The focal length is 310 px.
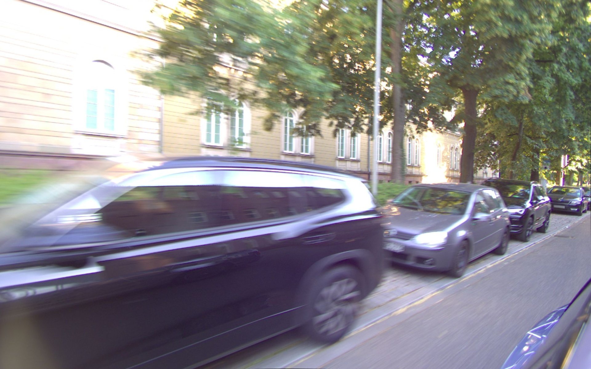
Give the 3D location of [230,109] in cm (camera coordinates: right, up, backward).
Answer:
(-113, 127, -562)

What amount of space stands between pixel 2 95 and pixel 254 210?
14.6 meters

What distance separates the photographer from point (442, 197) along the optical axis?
6854 millimetres

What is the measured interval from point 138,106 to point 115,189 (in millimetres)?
15841

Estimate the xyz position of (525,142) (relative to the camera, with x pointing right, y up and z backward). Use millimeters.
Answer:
(18588, 2961, -24261)

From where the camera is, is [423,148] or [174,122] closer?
[174,122]

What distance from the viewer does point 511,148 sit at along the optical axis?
81.1 feet

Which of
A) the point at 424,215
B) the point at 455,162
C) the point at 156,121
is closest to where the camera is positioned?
the point at 424,215

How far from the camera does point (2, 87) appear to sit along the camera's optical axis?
12260 millimetres

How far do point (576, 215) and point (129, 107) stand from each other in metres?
22.6

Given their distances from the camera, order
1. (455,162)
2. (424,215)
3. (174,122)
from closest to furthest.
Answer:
(424,215)
(174,122)
(455,162)

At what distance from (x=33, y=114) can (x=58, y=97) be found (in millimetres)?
1180

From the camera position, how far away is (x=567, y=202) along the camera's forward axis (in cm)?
1567

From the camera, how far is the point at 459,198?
24.3 ft

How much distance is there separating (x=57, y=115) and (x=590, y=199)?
88.2 ft

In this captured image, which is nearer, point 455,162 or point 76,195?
point 76,195

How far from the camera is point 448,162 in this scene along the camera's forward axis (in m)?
42.7

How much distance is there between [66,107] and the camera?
44.7 ft

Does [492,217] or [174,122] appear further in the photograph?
[174,122]

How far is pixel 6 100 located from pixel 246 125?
38.9 feet

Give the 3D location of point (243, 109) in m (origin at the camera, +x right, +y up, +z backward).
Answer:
(-0.87, 1.23, -5.47)

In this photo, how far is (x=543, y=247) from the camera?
7513mm

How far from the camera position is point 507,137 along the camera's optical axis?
25.7 metres
